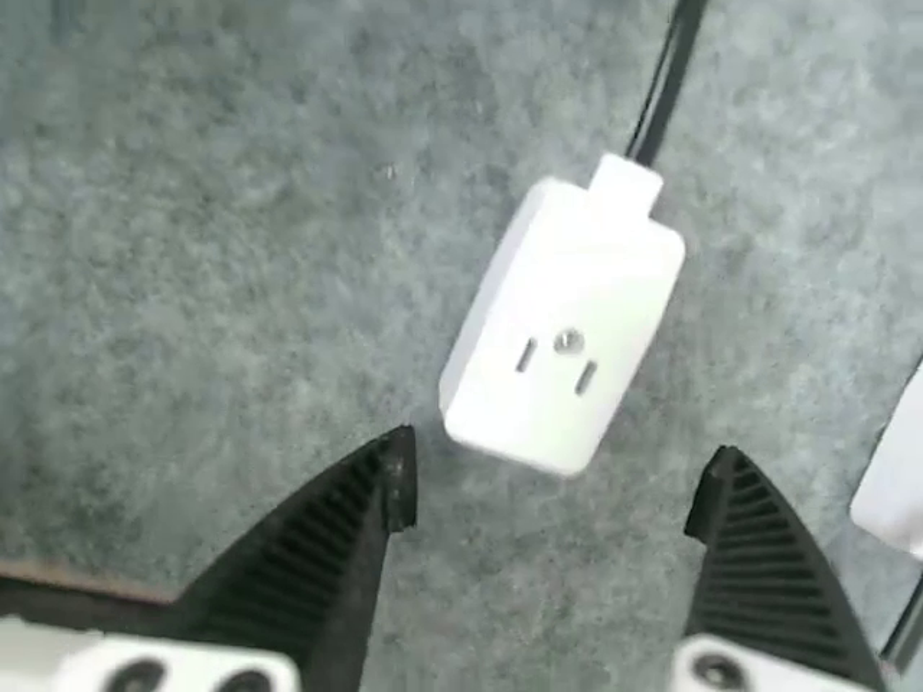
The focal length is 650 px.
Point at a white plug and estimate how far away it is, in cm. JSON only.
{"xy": [563, 320], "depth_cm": 11.9}
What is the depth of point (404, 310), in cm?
13.2
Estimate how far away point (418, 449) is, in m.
0.140
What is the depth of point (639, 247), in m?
0.118
